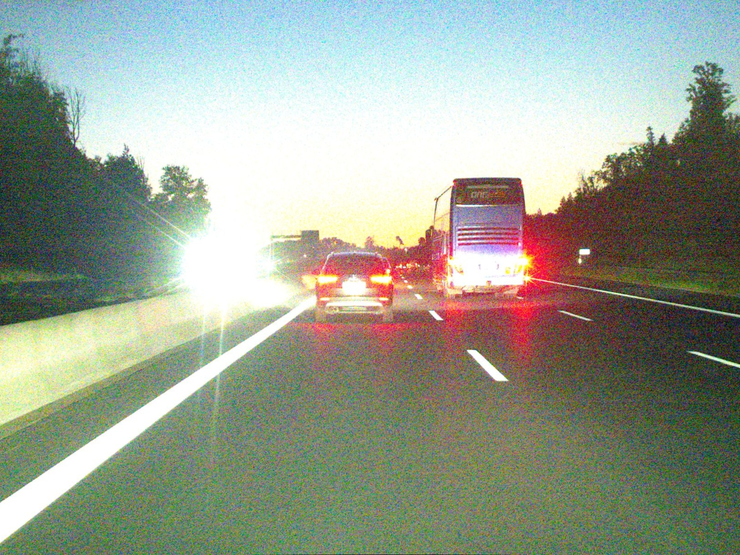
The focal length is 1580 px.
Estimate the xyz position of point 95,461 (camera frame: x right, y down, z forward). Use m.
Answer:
(-1.98, 1.32, 11.46)

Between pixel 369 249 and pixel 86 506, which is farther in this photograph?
pixel 369 249

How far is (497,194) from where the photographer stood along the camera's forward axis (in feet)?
167

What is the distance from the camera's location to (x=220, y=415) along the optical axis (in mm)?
14764

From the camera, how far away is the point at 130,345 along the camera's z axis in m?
20.9

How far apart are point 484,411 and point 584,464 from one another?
12.6 feet

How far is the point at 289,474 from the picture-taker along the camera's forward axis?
10.9 meters

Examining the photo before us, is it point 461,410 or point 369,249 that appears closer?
point 461,410

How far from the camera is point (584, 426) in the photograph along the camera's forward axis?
13959 millimetres

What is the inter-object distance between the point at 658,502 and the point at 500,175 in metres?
41.5

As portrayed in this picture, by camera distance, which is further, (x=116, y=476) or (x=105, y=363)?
(x=105, y=363)

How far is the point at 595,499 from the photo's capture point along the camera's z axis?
9.78 metres

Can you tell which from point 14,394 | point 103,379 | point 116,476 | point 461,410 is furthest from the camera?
point 103,379

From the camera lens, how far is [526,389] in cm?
1773

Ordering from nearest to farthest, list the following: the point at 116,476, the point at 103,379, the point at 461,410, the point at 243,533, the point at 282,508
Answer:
the point at 243,533 < the point at 282,508 < the point at 116,476 < the point at 461,410 < the point at 103,379

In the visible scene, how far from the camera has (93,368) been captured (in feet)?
59.0

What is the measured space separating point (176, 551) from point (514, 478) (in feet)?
10.9

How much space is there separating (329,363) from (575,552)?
1391 cm

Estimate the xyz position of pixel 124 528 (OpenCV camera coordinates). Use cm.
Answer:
(-134, 136, 867)

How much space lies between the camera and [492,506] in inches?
373

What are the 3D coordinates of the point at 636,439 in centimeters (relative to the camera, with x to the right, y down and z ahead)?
(220, 132, 1304)

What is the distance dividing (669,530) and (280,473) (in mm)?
3168

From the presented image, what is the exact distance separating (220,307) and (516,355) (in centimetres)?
1039
